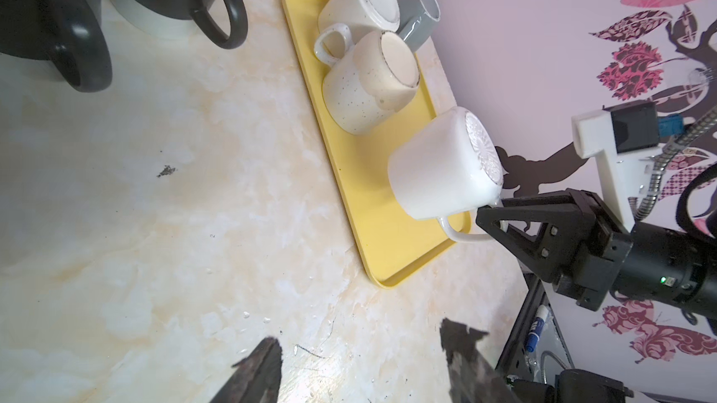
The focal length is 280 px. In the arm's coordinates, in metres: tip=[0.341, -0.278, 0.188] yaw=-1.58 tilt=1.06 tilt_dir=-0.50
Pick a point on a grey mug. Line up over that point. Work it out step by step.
Grey mug: pixel (418, 11)
Spot straight below the gripper: (213, 339)
Gap right in the image ≈ 0.158 m
Gap up in the image ≈ 0.371 m
Image right, in the arm's axes = (cos(yaw), sin(yaw)) = (cos(-1.58), sin(-1.58)) = (-0.009, -1.000)
Image up, in the arm's axes = (-sin(yaw), cos(yaw)) = (1.000, -0.009)
Move = gap right · image right + gap up · image up = 0.158 · (-0.009, -1.000) + 0.371 · (1.000, -0.009) = (0.370, -0.161) m
Target = tip + move = (0.341, -0.278) + (0.370, -0.161) = (0.711, -0.439) m
Distance to move = √(0.370² + (-0.161)²) = 0.404 m
Lined up before moving (within 0.02 m)? 0.404 ≥ 0.02, so no
